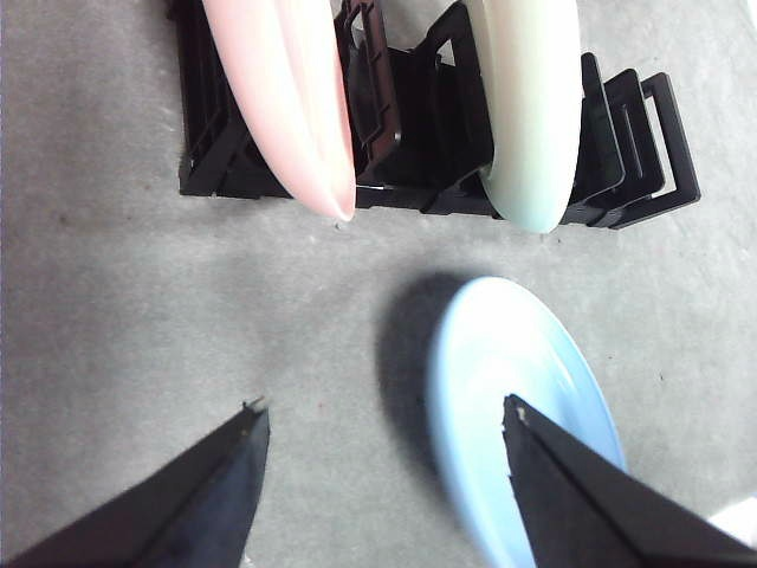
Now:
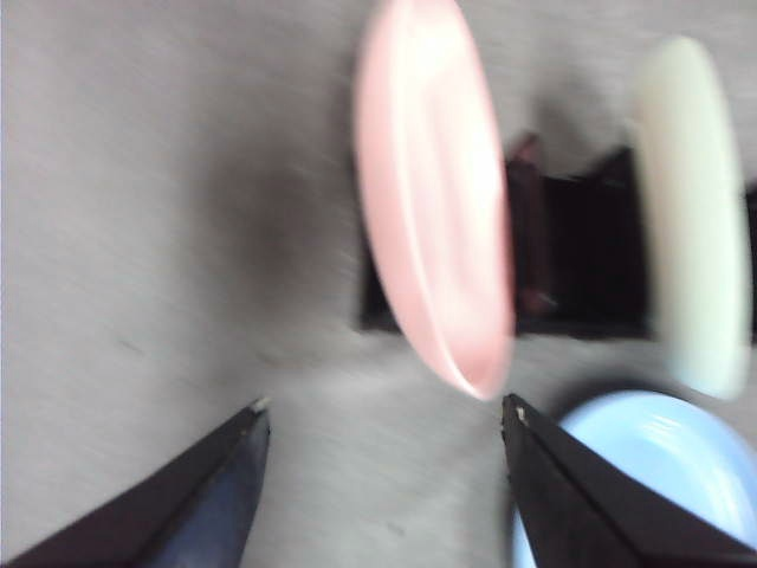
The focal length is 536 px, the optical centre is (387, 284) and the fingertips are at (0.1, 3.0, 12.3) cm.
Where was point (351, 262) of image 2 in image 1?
[170, 115]
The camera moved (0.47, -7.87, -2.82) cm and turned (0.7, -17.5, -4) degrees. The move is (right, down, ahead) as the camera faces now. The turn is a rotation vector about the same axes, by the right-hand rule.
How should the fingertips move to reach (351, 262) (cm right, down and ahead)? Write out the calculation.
Match in image 1: (170, 115)
Lens distortion: small
Without the rotation = (170, 115) rotated by (-0.7, 17.5, 4) degrees = (356, 125)
Disparity in y = 125 − 262 = -137 px
Pixels from centre = 125 − 284 = -159 px
Depth = (focal length × move down − pixels from centre × move ahead) / disparity = (536 × (-7.87) − (-159) × (-2.82)) / (-137) = (-4218.32 − 448.38) / (-137) = -4666.7 / (-137) = 34.1 cm
Right of the camera = (x − centre x) × depth / focal length = (351 − 387) × 34.1 / 536 = -2.3 cm
Down from the camera = (y − centre y) × depth / focal length = (262 − 284) × 34.1 / 536 = -1.4 cm
Offset = (right, down, depth) − fingertips = (-2.3, -1.4, 34.1) − (0.1, 3.0, 12.3) = (-2.4, -4.4, 21.8) cm
Between the fingers? no
